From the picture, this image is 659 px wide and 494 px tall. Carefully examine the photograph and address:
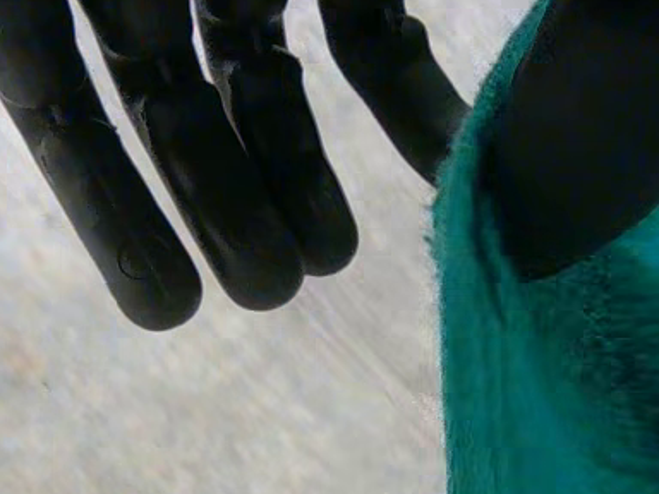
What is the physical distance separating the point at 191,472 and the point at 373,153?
389 mm

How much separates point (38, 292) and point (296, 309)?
0.252 metres

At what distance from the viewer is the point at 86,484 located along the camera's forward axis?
62.8cm

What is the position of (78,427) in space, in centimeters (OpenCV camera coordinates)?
(-24.2, 17.4, 63.5)

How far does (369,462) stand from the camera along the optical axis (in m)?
0.699

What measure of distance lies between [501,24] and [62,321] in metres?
0.594

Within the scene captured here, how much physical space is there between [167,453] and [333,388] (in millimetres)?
181

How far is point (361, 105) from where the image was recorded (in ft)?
2.492

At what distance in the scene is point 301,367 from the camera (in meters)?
0.697

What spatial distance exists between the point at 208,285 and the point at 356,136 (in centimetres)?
23.0

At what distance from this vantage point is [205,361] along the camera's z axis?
0.674 metres

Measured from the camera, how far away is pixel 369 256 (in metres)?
0.735

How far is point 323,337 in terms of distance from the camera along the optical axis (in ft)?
2.323

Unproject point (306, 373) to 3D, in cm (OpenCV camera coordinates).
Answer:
(-2.4, 13.2, 69.7)

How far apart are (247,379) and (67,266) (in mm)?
208

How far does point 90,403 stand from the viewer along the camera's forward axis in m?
0.641

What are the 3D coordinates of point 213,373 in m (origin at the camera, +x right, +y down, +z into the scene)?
(-0.117, 0.128, 0.674)

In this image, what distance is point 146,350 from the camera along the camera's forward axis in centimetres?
66.2
